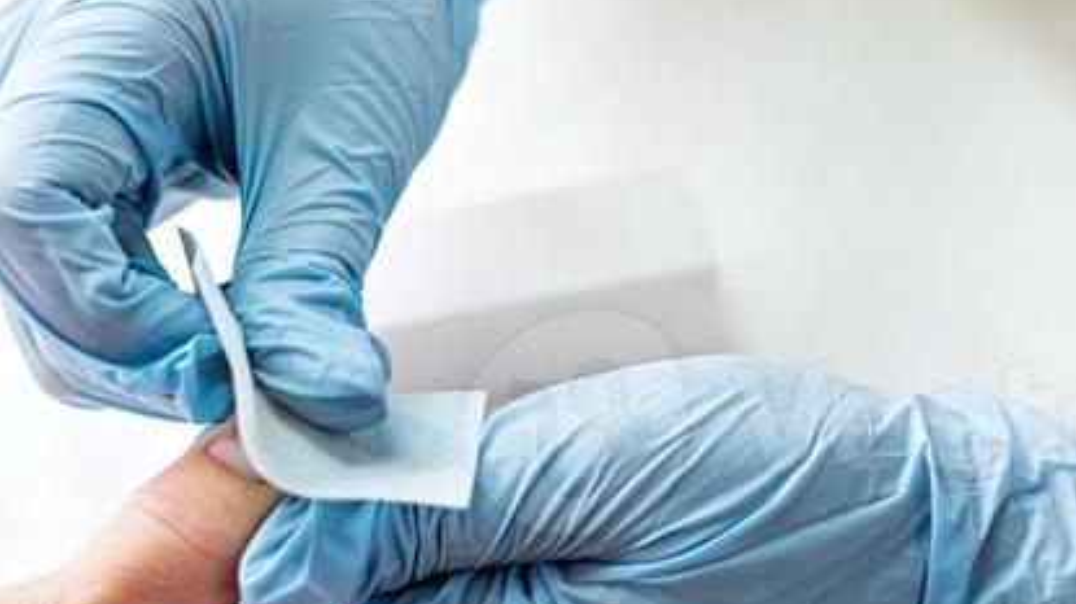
[INFO] range the white rectangular block at column 548, row 286 to the white napkin at column 356, row 454: 98 mm
[INFO] the blue latex glove at column 716, row 553 depth (from camera): 613 mm
[INFO] max dimension of the white napkin at column 356, row 454: 57 mm
[INFO] the white rectangular block depth (from camera): 697 mm
[INFO] the white napkin at column 356, row 454 camera range: 613 mm
